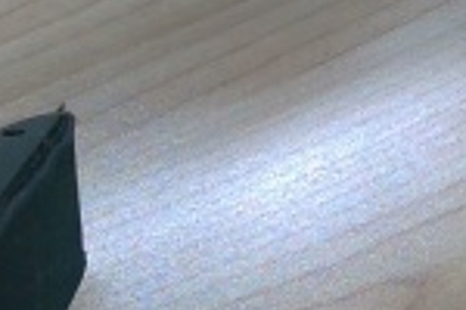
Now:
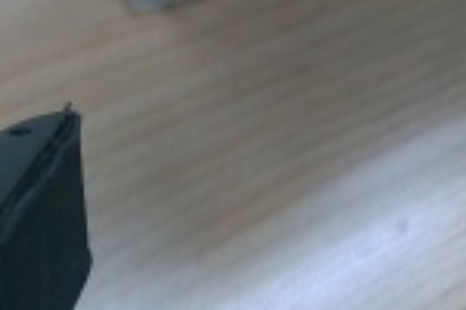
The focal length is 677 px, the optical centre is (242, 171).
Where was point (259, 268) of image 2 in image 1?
[387, 80]
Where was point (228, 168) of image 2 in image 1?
out of view
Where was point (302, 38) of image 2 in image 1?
out of view
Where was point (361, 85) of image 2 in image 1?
out of view
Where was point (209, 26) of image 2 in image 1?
out of view
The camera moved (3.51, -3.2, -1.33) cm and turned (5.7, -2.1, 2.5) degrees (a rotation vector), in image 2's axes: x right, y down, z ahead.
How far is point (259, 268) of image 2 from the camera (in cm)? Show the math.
Match in image 1: (387, 80)
Lens distortion: small
Corrected for the turn = (387, 80) rotated by (-5.7, 2.1, -2.5) degrees = (409, 141)
Disparity in x = 409 - 259 = 150 px
Pixels from centre = 409 - 242 = 167 px
Depth = (focal length * move right - pixels from centre * move ahead) / disparity = (677 * 3.51 - 167 * (-1.33)) / 150 = (2376.27 - (-222.11)) / 150 = 2598.38 / 150 = 17.3 cm
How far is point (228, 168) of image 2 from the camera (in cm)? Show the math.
Match in image 1: out of view, so can't triangulate
Estimated depth ≈ 18.8 cm
